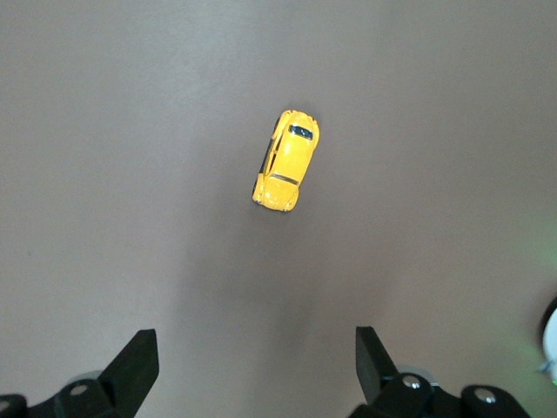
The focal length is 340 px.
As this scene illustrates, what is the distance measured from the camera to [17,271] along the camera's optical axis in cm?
35.3

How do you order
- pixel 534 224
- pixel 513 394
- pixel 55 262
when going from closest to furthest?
1. pixel 55 262
2. pixel 534 224
3. pixel 513 394

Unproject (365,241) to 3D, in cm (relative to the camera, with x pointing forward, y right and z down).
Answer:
(40.9, 10.4, 3.8)

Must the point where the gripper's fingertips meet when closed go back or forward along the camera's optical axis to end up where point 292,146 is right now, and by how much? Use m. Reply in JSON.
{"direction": "forward", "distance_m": 0.171}

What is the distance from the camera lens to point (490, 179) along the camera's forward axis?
416 mm

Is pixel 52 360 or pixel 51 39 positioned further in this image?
pixel 52 360

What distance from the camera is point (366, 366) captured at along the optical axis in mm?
131

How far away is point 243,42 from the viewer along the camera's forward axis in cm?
33.5

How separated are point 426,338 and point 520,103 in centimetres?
32.1

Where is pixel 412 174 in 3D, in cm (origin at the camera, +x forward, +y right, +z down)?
(39.8, 15.7, -4.2)

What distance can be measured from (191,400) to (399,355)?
0.921ft

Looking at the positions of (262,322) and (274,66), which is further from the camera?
(262,322)

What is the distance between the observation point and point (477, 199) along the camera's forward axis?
420mm

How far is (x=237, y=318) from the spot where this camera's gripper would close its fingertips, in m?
0.256

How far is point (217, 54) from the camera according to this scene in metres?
0.334

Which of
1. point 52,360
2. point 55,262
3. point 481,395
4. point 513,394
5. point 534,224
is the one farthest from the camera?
point 513,394

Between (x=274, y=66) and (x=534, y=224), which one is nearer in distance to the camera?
(x=274, y=66)

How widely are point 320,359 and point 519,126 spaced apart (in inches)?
15.00

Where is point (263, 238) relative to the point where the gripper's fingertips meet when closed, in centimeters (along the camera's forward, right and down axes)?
(22.4, -0.9, -2.8)

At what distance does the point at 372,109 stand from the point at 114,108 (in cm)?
26.9

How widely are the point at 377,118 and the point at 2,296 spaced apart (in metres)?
0.450

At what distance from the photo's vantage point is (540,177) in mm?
426

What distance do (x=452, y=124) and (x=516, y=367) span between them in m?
0.384

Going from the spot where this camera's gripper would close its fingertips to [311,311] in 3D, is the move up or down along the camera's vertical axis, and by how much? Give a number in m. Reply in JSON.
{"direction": "down", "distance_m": 0.066}

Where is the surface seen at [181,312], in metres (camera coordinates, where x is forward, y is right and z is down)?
(0.393, -0.116, 0.119)

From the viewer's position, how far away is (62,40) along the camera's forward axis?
310 millimetres

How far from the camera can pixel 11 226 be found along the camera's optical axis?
34.1cm
